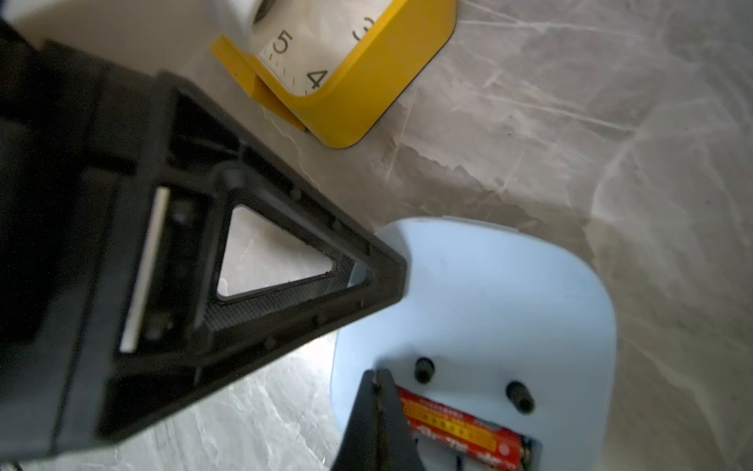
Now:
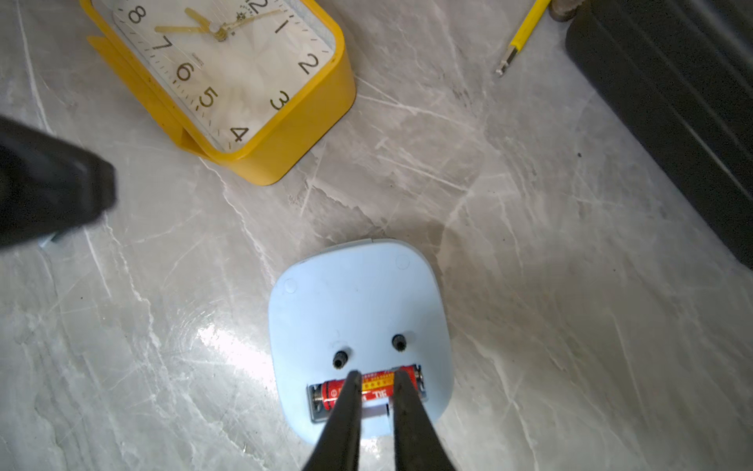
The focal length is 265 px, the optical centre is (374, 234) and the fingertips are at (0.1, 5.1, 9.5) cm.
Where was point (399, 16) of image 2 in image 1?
out of view
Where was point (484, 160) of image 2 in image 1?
[665, 82]
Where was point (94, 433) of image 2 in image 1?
[179, 416]
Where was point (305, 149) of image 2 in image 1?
[393, 96]
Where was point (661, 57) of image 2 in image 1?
out of view
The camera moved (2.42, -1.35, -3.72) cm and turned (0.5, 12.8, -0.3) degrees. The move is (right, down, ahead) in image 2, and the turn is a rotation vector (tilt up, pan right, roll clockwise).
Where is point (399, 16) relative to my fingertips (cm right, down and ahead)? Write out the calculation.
Match in image 1: out of view, so can't triangulate
Depth ≈ 18.7 cm
Right of the camera ≈ 1.7 cm
Down from the camera ≈ -14.4 cm
From the fingertips = (right, down, depth) − fingertips = (1.7, -14.4, 18.7) − (0.1, 5.1, 9.5) = (1.6, -19.5, 9.2) cm
Between the fingers? no
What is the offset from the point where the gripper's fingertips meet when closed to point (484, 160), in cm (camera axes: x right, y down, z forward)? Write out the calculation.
Match in image 1: (665, 82)
Lens distortion: small
With the camera's turn undone = (665, 82) rotated by (-0.5, -12.8, 0.3) degrees = (558, 113)
Parallax in x = 558 − 484 = 74 px
Pixels from centre = 558 − 374 = 184 px
Depth = (focal length × move right − pixels from centre × move ahead) ÷ parallax = (265 × 2.42 − 184 × (-3.72)) ÷ 74 = (641.3 − (-684.48)) ÷ 74 = 1325.78 ÷ 74 = 17.9 cm
Right of the camera ≈ 7.4 cm
Down from the camera ≈ -4.6 cm
From the fingertips = (right, down, depth) − fingertips = (7.4, -4.6, 17.9) − (0.1, 5.1, 9.5) = (7.3, -9.7, 8.4) cm
Between the fingers? no
